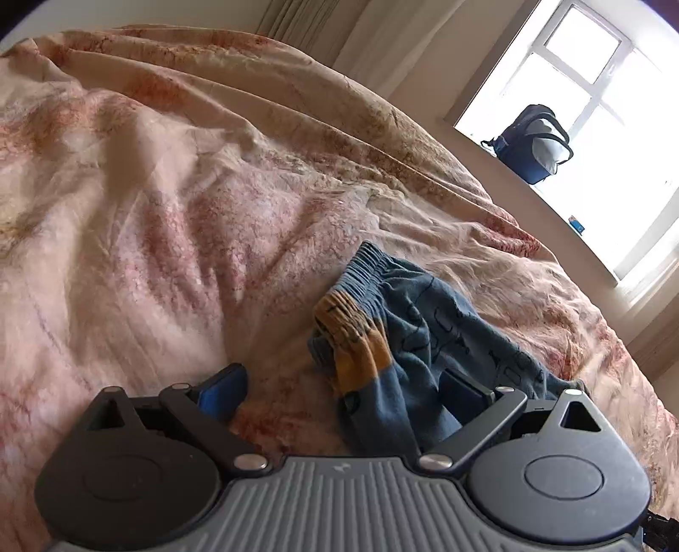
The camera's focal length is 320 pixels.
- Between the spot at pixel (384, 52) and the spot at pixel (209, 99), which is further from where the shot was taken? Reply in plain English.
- Between the spot at pixel (209, 99) and the spot at pixel (384, 52), the greater distance from the camera belongs to the spot at pixel (384, 52).
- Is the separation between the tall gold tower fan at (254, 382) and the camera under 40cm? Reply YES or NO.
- I can't find the tall gold tower fan in this picture.
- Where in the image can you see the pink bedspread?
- (170, 212)
